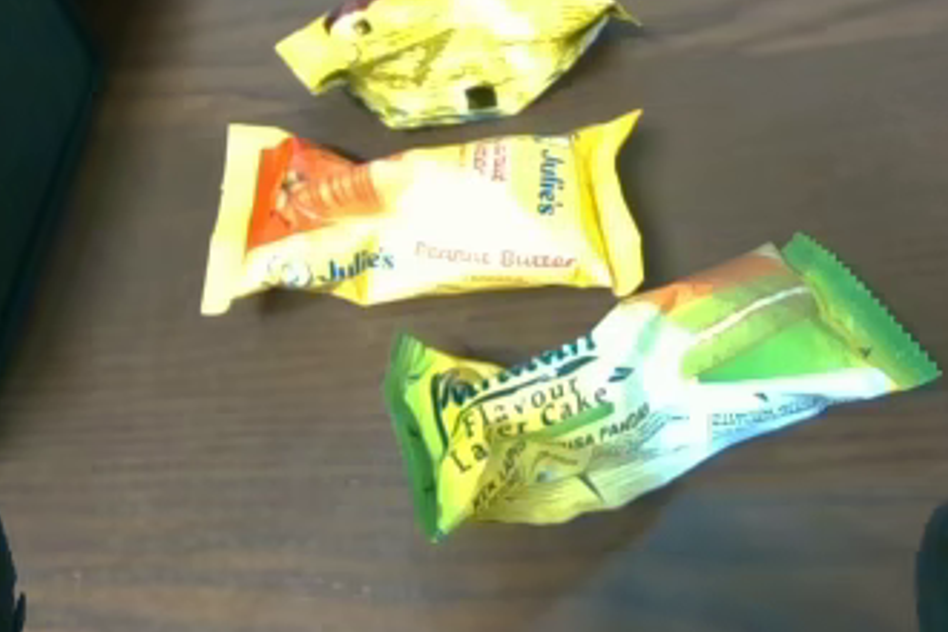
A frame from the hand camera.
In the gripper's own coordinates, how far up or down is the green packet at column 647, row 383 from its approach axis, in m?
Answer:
Down by 0.044 meters
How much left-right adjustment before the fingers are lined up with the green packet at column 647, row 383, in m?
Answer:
Right by 0.043 meters
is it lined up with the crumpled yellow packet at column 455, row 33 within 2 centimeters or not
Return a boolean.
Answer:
True
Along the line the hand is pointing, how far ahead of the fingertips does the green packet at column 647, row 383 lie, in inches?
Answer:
4.0 inches
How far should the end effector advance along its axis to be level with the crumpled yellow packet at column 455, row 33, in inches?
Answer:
8.7 inches
